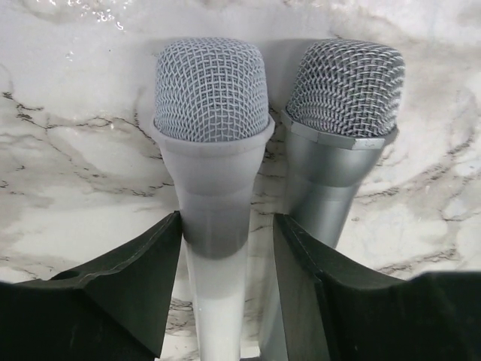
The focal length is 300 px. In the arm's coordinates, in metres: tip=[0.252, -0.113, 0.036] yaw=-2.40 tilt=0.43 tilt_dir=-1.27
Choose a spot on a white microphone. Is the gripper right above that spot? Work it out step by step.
White microphone: pixel (213, 125)
Where the gripper would land: (229, 221)
Offset right in the picture ≈ -0.009 m
Offset up in the picture ≈ 0.056 m
Picture right, in the arm's axes = (cos(yaw), sin(yaw)) = (cos(-2.40), sin(-2.40)) = (-0.737, -0.675)
Picture up, in the arm's axes = (-sin(yaw), cos(yaw)) = (0.675, -0.737)
Move = offset right × picture right + offset up × picture up = -0.009 × (-0.737, -0.675) + 0.056 × (0.675, -0.737) = (0.044, -0.035) m
New position = tip + move = (0.252, -0.113) + (0.044, -0.035) = (0.296, -0.148) m
Distance to move = √(0.044² + (-0.035)²) = 0.056 m
Lined up (within 0.02 m)? 0.056 ≥ 0.02, so no
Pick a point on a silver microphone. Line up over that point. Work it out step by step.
Silver microphone: pixel (340, 114)
Where the gripper would land: (229, 221)
Offset right in the picture ≈ 0.038 m
Offset up in the picture ≈ 0.058 m
Picture right, in the arm's axes = (cos(yaw), sin(yaw)) = (cos(-2.40), sin(-2.40)) = (-0.737, -0.675)
Picture up, in the arm's axes = (-sin(yaw), cos(yaw)) = (0.675, -0.737)
Move = offset right × picture right + offset up × picture up = 0.038 × (-0.737, -0.675) + 0.058 × (0.675, -0.737) = (0.011, -0.068) m
New position = tip + move = (0.252, -0.113) + (0.011, -0.068) = (0.263, -0.181) m
Distance to move = √(0.011² + (-0.068)²) = 0.069 m
Lined up before the move (within 0.02 m)? 0.069 ≥ 0.02, so no
